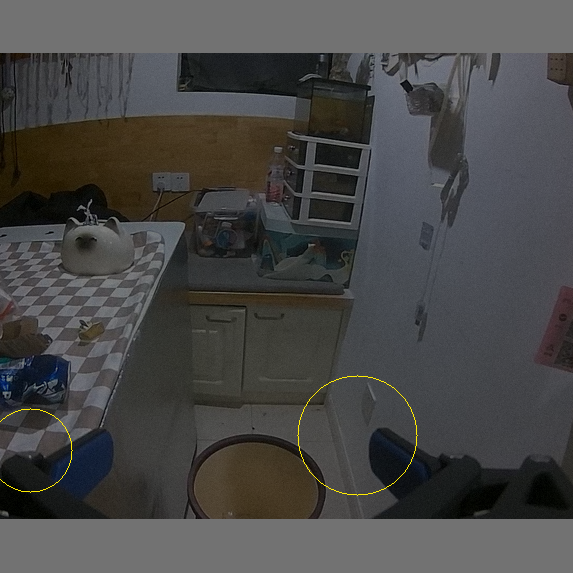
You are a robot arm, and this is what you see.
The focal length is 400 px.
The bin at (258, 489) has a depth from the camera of 0.769 m.
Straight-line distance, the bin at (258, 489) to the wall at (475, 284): 0.605 m.
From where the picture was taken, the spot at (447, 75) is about 0.707 m away.
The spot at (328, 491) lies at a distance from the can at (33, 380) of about 1.074 m.
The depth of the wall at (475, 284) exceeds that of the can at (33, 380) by 0.264 m.
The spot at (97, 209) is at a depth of 1.445 m.
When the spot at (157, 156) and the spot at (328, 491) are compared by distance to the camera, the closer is the spot at (328, 491).
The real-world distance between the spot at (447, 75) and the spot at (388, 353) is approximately 0.713 m.
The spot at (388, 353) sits 1.033 m from the camera.
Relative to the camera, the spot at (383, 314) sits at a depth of 1.076 m.
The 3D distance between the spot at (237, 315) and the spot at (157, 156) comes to 0.852 m.
